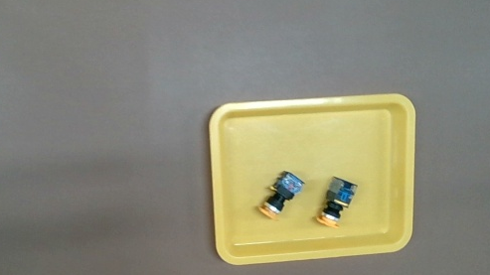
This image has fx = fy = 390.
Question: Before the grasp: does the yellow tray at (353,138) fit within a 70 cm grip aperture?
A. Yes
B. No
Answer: A. Yes

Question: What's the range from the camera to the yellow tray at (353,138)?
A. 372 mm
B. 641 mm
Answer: B. 641 mm

